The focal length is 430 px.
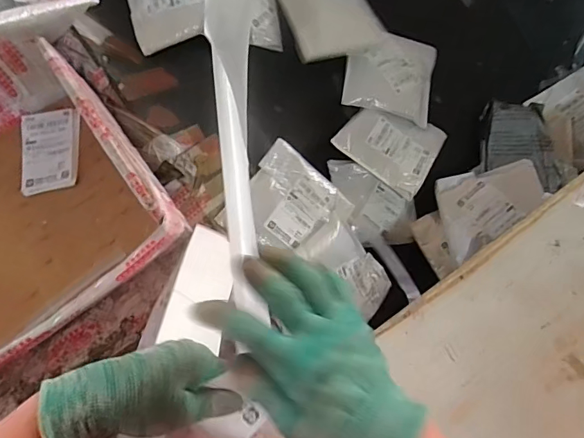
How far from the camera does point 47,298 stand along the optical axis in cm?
58.0

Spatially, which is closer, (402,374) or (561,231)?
(402,374)

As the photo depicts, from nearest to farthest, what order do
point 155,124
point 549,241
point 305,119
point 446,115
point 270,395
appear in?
point 270,395, point 549,241, point 155,124, point 305,119, point 446,115

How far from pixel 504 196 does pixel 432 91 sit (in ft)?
0.905

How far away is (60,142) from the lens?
66.2 centimetres

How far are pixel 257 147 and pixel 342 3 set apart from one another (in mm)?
372

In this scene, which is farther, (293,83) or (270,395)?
(293,83)

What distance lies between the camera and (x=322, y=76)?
89.1 centimetres

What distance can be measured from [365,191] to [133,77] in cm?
46.7

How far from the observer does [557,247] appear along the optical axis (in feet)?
2.028

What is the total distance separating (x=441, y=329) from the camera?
0.575m

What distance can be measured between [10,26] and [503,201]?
857 mm

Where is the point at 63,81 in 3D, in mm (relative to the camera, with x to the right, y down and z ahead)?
(-299, -180, 576)

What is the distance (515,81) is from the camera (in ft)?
3.250

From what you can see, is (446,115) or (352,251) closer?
(352,251)

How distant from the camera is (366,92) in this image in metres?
0.878

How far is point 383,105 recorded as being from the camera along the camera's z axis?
872 millimetres

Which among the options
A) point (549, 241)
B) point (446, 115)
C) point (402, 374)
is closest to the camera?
point (402, 374)

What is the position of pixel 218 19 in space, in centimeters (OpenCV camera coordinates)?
(-11.0, -30.1, 65.8)

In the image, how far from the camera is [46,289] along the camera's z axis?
0.585 m

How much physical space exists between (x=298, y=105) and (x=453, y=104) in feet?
1.188

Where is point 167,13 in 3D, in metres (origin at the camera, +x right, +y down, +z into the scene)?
(-0.209, -0.345, 0.733)

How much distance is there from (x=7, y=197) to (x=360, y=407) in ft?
1.964
